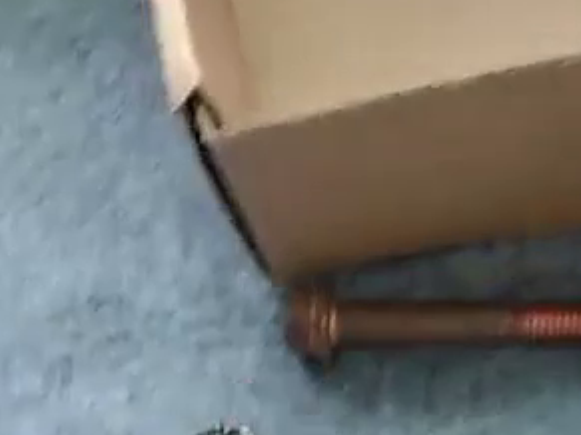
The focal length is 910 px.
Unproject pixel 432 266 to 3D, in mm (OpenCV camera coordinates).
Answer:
(29, 10, 185)

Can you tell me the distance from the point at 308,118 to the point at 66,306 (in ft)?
0.261

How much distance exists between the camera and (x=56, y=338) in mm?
189

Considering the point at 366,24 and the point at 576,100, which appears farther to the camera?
the point at 366,24

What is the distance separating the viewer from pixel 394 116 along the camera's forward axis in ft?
0.472

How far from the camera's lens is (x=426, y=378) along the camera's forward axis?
0.173 meters

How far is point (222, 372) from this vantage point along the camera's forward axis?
0.180 metres

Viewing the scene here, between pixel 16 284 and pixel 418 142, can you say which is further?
pixel 16 284

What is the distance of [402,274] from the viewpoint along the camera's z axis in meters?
0.185

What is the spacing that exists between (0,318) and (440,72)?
109mm

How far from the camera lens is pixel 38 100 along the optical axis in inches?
8.66

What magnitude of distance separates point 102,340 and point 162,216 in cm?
3.1

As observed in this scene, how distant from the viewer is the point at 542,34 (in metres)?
0.203

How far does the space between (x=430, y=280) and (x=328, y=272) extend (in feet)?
0.068

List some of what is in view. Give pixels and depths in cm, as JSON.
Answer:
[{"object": "loose bolt", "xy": [470, 322], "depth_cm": 17.3}]

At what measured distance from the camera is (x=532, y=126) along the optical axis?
15.3cm

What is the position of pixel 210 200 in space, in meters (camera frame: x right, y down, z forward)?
(-0.018, -0.004, 0.201)

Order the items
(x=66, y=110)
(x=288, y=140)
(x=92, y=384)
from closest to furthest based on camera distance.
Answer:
(x=288, y=140) → (x=92, y=384) → (x=66, y=110)
